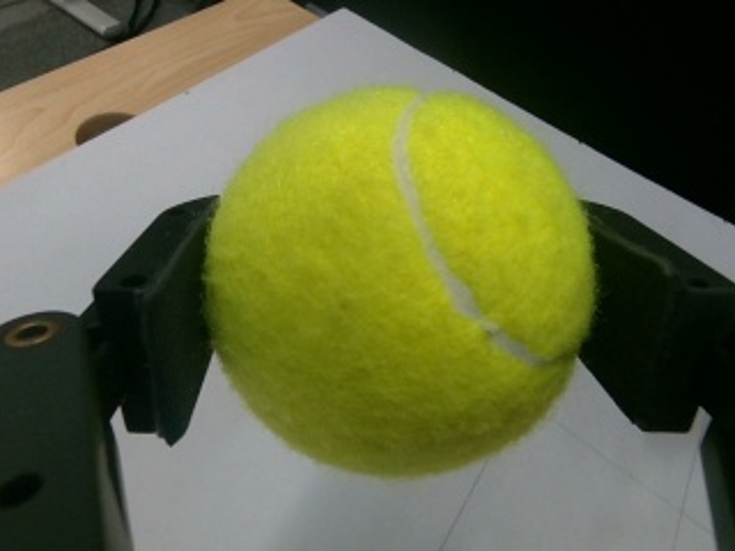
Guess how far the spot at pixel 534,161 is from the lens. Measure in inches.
2.5 in
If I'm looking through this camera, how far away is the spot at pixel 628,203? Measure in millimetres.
383 mm
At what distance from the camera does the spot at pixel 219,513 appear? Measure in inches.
8.1 in
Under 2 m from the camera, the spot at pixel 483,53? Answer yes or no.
yes
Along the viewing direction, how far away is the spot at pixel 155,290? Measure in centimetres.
7.4 cm
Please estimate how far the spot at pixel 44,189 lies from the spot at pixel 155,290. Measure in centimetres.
26.2 cm
